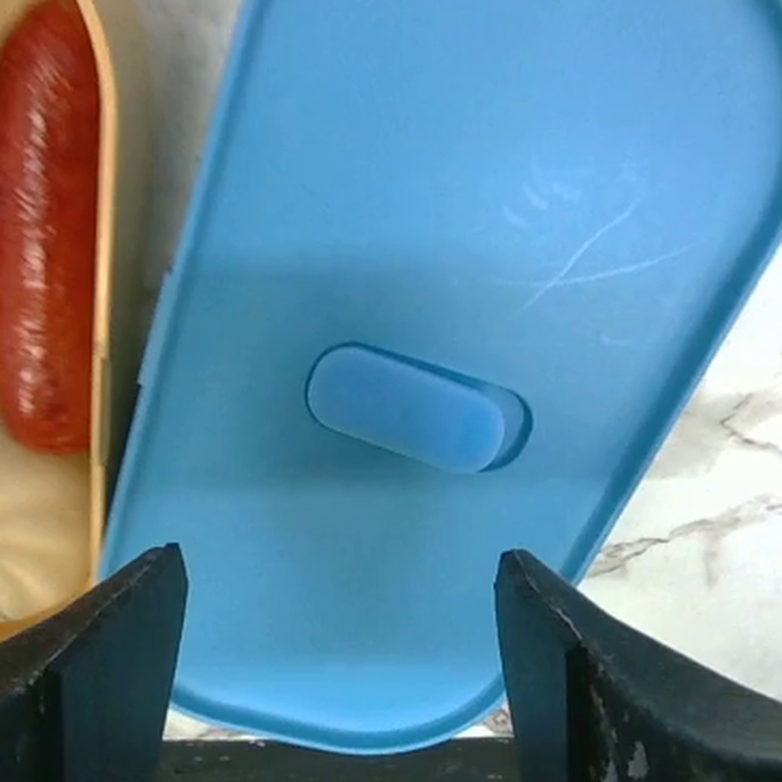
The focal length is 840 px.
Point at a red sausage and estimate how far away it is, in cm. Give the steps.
Position in the image: (35, 189)
Edges: (27, 445), (41, 0)
Span in the image = √((41 − 27)² + (445 − 0)²) = 445 px
Actual span ≈ 8.8 cm
Depth = focal length × actual span ÷ span in the image = 840 × 8.8 ÷ 445 = 16.6 cm
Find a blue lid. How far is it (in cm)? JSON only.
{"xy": [505, 174], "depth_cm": 14.4}
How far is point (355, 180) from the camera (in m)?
0.144
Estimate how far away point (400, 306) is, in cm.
15.6
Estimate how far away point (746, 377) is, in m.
0.220
